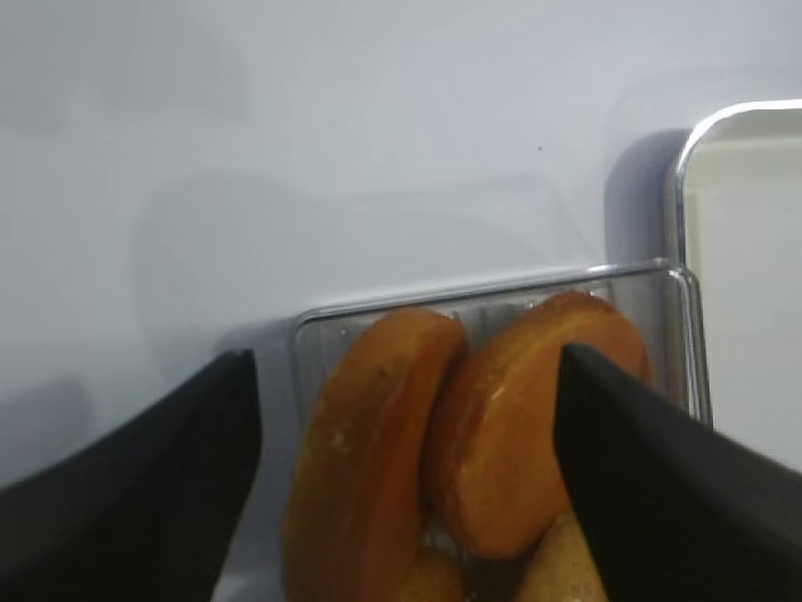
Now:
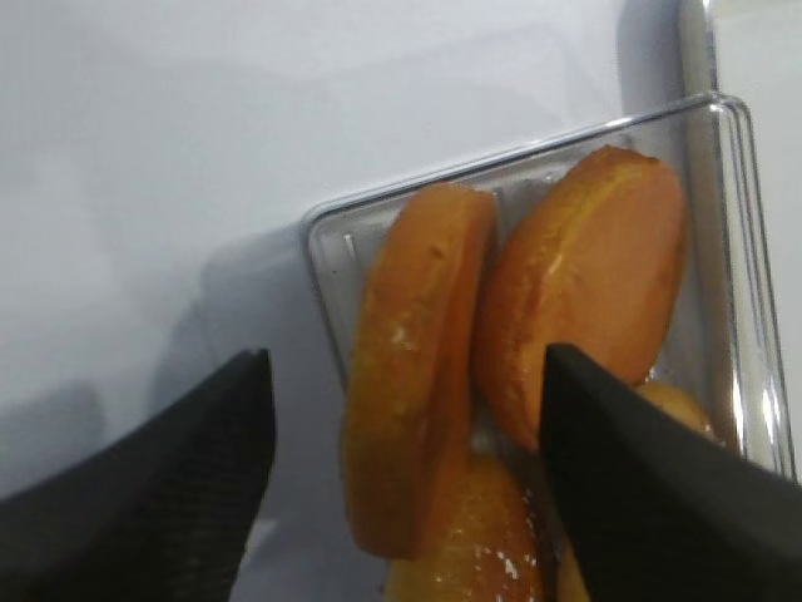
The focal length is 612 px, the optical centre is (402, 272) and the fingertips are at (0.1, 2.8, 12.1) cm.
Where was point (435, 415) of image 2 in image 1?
[361, 513]
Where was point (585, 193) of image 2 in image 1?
[535, 334]
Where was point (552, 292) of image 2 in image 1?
[494, 416]
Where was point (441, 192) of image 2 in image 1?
[403, 319]
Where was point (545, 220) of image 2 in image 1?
[495, 351]
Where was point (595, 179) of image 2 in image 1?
[546, 323]
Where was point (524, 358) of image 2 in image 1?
[463, 471]
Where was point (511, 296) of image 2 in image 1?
[458, 414]
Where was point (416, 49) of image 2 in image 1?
[424, 185]
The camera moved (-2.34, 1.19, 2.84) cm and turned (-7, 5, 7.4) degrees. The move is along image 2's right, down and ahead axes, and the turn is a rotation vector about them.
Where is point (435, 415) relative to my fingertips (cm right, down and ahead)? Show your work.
Same point in image 1: (361, 513)
Lens distortion: small
Without the rotation = (361, 513) rotated by (7, -5, -7.4) degrees = (335, 438)
Disparity in x = 335 - 435 = -100 px
Pixels from centre = 335 - 402 = -67 px
Depth = (focal length * move right - pixels from centre * move ahead) / disparity = (612 * (-2.34) - (-67) * 2.84) / (-100) = (-1432.08 - (-190.28)) / (-100) = -1241.8 / (-100) = 12.4 cm
Right of the camera = (x - centre x) * depth / focal length = (435 - 402) * 12.4 / 612 = 0.7 cm
Down from the camera = (y - centre y) * depth / focal length = (415 - 272) * 12.4 / 612 = 2.9 cm
Offset = (right, down, depth) - fingertips = (0.7, 2.9, 12.4) - (0.1, 2.8, 12.1) = (0.6, 0.1, 0.3) cm
Between the fingers? yes
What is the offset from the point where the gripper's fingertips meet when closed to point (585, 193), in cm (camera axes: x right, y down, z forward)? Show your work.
Same point in image 1: (535, 334)
Lens distortion: small
Without the rotation = (535, 334) rotated by (7, -5, -7.4) degrees = (482, 245)
Disparity in x = 482 - 585 = -103 px
Pixels from centre = 482 - 402 = 80 px
Depth = (focal length * move right - pixels from centre * move ahead) / disparity = (612 * (-2.34) - 80 * 2.84) / (-103) = (-1432.08 - 227.2) / (-103) = -1659.28 / (-103) = 16.1 cm
Right of the camera = (x - centre x) * depth / focal length = (585 - 402) * 16.1 / 612 = 4.8 cm
Down from the camera = (y - centre y) * depth / focal length = (193 - 272) * 16.1 / 612 = -2.1 cm
Offset = (right, down, depth) - fingertips = (4.8, -2.1, 16.1) - (0.1, 2.8, 12.1) = (4.7, -4.9, 4.0) cm
Between the fingers? no
